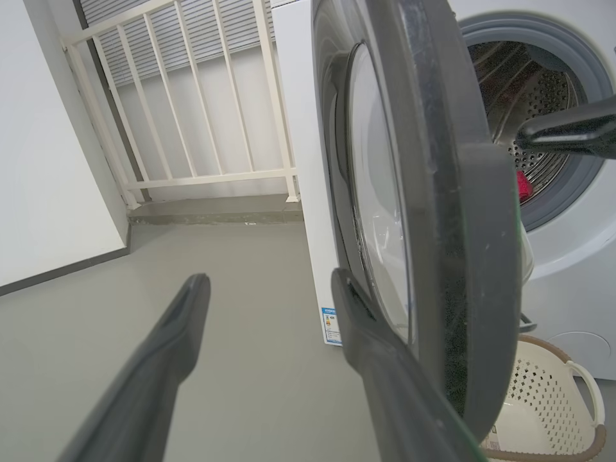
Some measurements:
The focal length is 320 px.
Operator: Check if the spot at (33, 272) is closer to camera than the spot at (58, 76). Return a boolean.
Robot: false
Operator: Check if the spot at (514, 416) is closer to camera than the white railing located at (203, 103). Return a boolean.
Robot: true
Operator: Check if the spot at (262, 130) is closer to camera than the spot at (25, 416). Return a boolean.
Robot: false
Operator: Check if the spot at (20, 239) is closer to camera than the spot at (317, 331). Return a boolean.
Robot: false
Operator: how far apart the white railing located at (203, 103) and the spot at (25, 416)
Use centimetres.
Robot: 114 cm
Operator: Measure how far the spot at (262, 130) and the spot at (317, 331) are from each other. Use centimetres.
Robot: 81 cm
